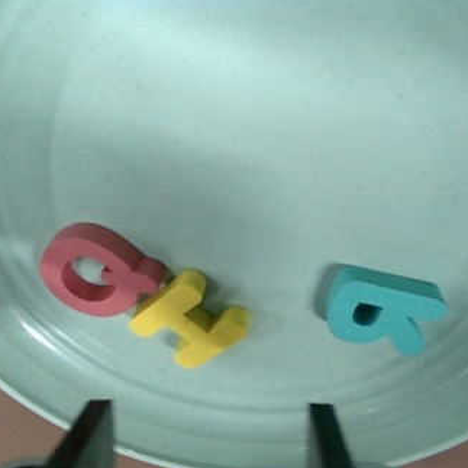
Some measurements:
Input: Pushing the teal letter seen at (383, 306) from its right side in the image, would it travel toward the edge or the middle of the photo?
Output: The middle
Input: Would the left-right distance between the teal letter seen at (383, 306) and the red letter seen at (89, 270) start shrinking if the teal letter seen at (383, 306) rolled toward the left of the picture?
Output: Yes
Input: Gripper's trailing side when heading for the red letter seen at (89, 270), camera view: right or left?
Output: Right
